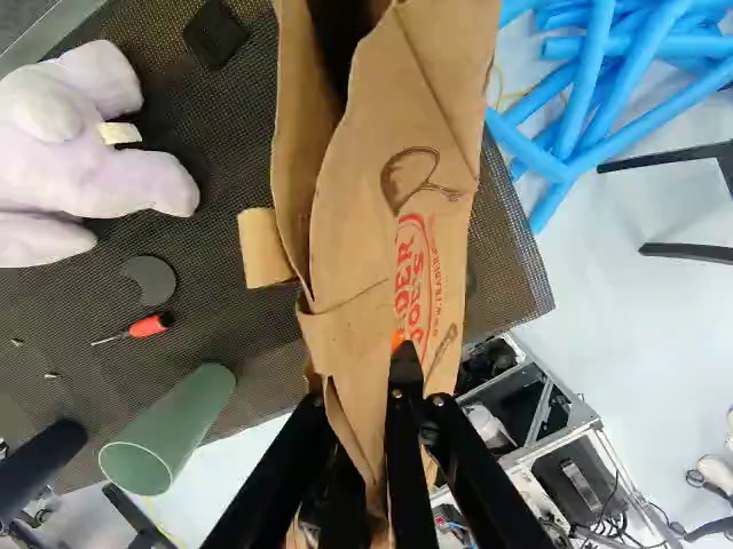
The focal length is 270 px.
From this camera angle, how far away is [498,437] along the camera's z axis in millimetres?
698

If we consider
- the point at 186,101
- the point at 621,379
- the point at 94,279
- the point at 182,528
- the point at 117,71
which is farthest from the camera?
the point at 182,528

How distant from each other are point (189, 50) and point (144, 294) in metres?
0.336

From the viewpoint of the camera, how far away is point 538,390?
2.469ft

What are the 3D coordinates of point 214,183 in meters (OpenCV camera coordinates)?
(-0.222, -0.138, 0.370)

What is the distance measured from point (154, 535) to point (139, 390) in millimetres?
1829

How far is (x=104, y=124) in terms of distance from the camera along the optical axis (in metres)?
0.279

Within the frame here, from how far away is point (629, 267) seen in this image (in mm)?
1009

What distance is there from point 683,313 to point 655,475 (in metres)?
0.866

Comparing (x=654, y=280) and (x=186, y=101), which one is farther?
(x=654, y=280)

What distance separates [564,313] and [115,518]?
2.669 metres

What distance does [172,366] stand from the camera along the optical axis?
455 millimetres

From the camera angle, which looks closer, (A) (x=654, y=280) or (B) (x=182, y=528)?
(A) (x=654, y=280)

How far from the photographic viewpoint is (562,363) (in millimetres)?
1130

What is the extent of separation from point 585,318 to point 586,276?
6.90 inches

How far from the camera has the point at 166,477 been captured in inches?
13.12

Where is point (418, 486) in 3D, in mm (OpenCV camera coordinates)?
(14, 67, 90)

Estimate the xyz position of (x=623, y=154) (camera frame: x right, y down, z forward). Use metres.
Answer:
(0.830, -0.439, 0.904)

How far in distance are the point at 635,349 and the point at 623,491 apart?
68.5cm

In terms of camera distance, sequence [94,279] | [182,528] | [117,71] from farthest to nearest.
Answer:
[182,528] → [94,279] → [117,71]

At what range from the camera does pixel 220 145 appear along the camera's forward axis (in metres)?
0.356

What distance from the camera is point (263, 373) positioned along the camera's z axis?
45.2cm

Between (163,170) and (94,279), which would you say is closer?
(163,170)
